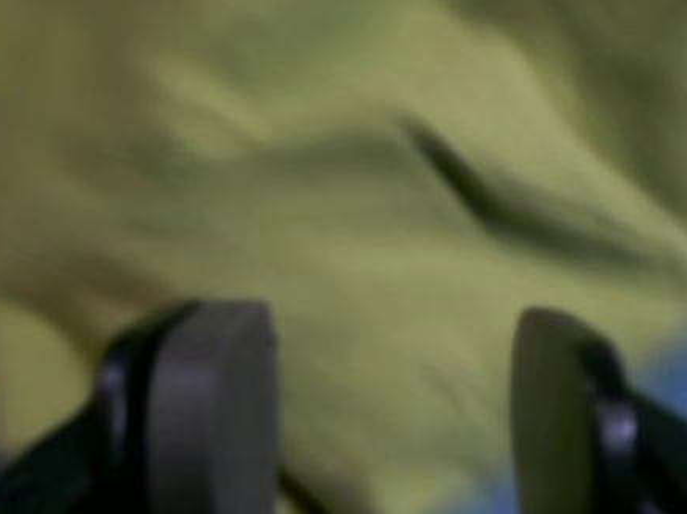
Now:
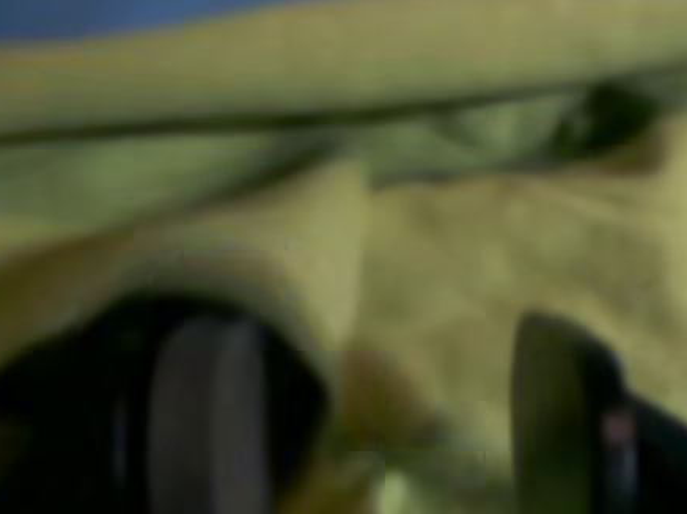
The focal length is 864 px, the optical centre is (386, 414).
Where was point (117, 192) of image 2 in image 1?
out of view
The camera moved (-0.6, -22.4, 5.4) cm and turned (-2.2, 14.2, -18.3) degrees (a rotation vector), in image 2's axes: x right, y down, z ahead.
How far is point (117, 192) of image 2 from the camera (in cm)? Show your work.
In image 1: out of view, so can't triangulate
Estimated depth ≈ 13.9 cm
